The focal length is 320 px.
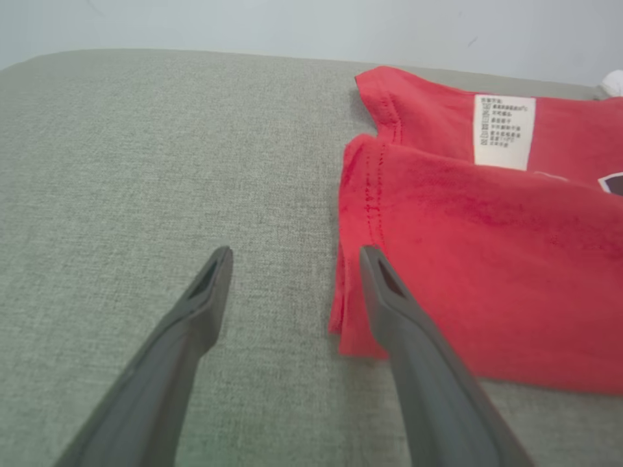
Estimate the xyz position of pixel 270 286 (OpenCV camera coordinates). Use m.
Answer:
(-0.017, 0.022, 0.129)

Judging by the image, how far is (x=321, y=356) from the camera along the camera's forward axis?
4.47 inches

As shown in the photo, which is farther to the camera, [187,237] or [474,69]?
[474,69]

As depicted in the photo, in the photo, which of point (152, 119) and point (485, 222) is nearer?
point (485, 222)

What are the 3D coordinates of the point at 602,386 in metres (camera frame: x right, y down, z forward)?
(0.105, 0.055, 0.112)

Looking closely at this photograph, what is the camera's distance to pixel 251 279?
0.429 feet

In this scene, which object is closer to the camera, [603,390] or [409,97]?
[603,390]

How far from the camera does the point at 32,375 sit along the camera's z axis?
100mm

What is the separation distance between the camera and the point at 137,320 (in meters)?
0.116

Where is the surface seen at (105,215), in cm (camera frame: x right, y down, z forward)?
(-10.1, -0.9, 14.8)

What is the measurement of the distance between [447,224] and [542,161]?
105mm

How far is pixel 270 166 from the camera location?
179 mm

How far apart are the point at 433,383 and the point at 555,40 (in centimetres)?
65.6

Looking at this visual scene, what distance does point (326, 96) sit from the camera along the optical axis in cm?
24.6

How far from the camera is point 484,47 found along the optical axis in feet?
1.676

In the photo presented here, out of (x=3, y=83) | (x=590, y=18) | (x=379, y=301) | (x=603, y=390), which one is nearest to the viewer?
(x=379, y=301)

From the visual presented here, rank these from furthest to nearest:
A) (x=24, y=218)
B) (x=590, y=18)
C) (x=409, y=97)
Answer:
(x=590, y=18) > (x=409, y=97) > (x=24, y=218)

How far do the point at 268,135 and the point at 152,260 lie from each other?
108 mm

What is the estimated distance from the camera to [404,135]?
0.653ft

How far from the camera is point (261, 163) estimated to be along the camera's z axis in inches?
7.09

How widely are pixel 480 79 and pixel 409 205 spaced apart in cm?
25.3

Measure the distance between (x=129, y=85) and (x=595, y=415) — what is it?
0.341 meters

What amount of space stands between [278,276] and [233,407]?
0.052 m
